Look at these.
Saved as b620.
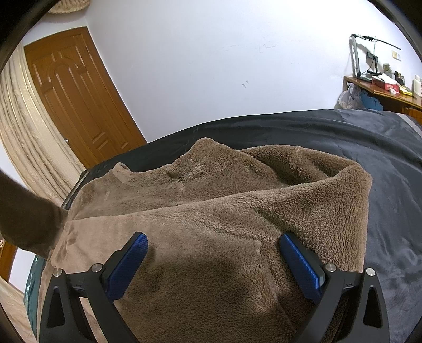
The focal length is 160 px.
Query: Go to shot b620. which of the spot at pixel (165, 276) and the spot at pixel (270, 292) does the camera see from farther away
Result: The spot at pixel (165, 276).
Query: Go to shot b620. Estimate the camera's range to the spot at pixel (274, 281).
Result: 8.7 centimetres.
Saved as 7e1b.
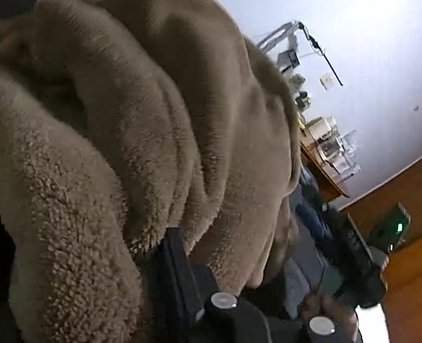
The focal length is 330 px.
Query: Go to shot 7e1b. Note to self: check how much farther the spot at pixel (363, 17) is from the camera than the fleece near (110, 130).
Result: 183.3 centimetres.
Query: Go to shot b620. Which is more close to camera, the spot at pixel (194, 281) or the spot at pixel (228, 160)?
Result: The spot at pixel (194, 281).
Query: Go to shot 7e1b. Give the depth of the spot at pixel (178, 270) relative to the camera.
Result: 9.0 centimetres.
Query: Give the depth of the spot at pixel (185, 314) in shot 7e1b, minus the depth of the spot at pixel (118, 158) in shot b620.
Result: -32.2 centimetres.
